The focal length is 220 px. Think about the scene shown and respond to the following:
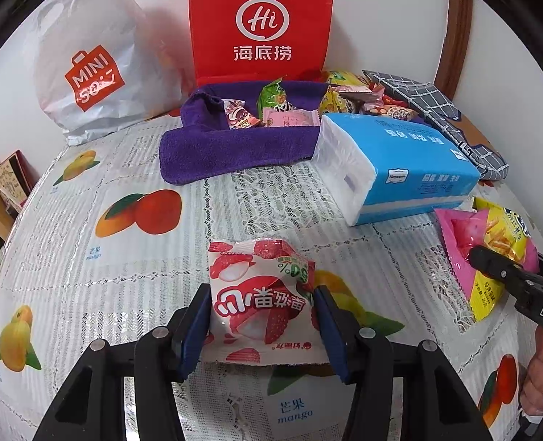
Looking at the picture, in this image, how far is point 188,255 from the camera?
0.139 meters

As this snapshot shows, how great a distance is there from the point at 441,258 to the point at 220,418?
19.3 cm

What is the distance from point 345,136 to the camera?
5.77 inches

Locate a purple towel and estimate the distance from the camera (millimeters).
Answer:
[230, 148], 185 millimeters

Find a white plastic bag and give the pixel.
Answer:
(93,71)

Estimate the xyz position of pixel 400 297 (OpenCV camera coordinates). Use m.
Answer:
(0.087, 0.049, 0.124)

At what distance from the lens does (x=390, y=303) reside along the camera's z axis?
0.121 meters

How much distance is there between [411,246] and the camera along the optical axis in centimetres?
15.1

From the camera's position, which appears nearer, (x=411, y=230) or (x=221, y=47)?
(x=411, y=230)

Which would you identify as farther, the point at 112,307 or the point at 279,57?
the point at 279,57

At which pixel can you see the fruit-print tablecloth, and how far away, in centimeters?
(104, 282), 11.9 centimeters

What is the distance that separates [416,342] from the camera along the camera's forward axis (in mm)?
100

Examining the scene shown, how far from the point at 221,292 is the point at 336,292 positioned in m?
0.069

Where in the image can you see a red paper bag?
(260, 31)

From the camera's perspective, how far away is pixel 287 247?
0.406 ft

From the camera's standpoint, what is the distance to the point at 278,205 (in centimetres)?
17.3

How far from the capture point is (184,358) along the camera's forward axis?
0.063m

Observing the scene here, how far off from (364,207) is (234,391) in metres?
0.136

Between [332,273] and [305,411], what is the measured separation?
0.277 feet

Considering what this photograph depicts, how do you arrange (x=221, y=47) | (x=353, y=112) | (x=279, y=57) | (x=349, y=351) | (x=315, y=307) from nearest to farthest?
(x=349, y=351) < (x=315, y=307) < (x=353, y=112) < (x=221, y=47) < (x=279, y=57)

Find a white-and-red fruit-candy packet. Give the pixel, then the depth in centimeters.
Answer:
(260,300), 9.8 centimeters

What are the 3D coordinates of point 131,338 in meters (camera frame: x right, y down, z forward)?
(-0.081, 0.068, 0.097)

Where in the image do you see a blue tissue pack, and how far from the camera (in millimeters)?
(412, 166), 128 millimeters
